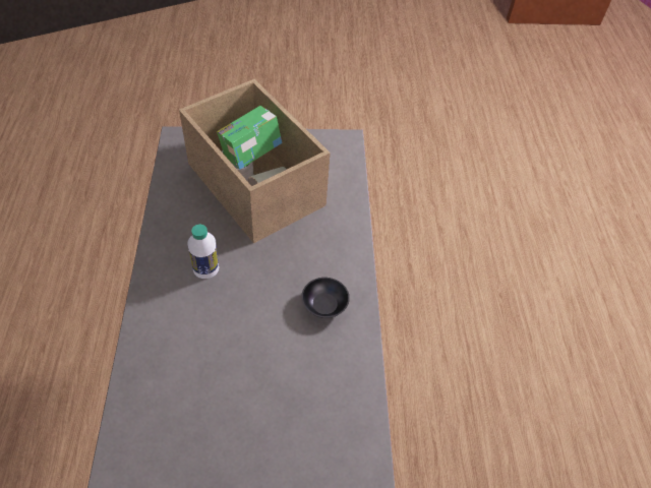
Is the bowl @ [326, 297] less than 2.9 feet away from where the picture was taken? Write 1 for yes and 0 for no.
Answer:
0
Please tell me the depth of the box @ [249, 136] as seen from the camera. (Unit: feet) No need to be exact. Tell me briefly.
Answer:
4 feet or so.
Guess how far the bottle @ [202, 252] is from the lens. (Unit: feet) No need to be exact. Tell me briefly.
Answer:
About 4 feet.
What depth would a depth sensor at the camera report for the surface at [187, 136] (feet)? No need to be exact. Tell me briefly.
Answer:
Roughly 5 feet.
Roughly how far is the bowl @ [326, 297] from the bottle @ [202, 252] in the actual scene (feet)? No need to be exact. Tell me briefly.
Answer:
Around 1 foot, point to point.
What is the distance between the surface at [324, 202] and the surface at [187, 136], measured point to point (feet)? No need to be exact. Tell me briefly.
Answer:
I get 1 foot.
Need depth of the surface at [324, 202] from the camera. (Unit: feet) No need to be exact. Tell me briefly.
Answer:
It's roughly 5 feet from the lens.
